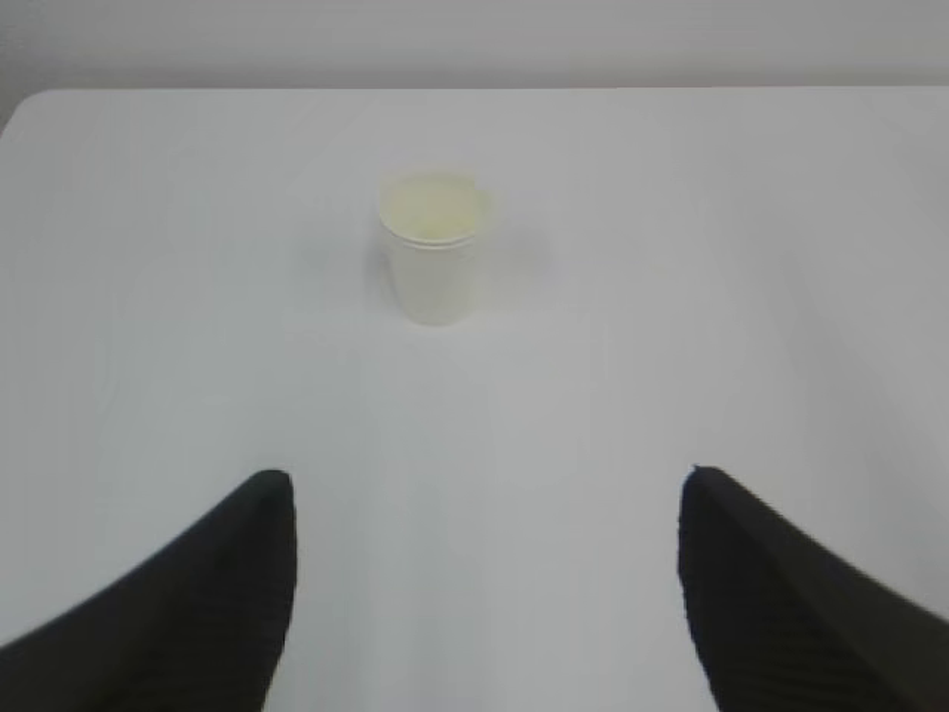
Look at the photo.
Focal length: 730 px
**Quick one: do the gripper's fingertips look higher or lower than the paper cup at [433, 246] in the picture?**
In the picture, the gripper's fingertips appear lower than the paper cup at [433, 246].

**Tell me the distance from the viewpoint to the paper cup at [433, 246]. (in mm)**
Roughly 429 millimeters.

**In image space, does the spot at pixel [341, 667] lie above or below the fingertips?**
In the picture, the spot at pixel [341, 667] is below the fingertips.

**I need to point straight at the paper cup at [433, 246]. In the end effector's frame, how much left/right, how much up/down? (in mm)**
The gripper should go 28 millimeters left and 34 millimeters down.

